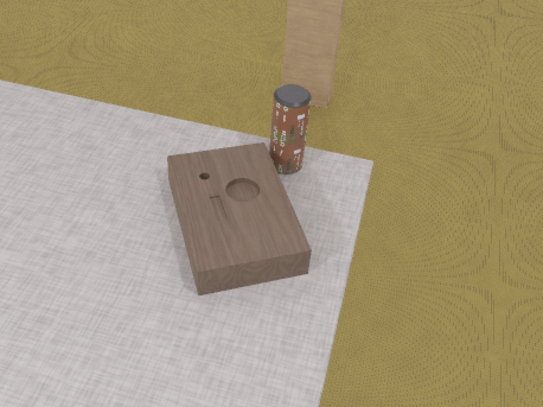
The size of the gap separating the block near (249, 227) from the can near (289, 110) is 0.9 centimeters.
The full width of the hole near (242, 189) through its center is 4.7 centimeters.
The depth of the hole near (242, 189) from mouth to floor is 0.9 centimeters.
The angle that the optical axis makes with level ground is 45°.
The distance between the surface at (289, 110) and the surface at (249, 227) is 17.6 centimeters.
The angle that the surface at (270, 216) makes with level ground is 0°.
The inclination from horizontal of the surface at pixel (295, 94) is 0°.
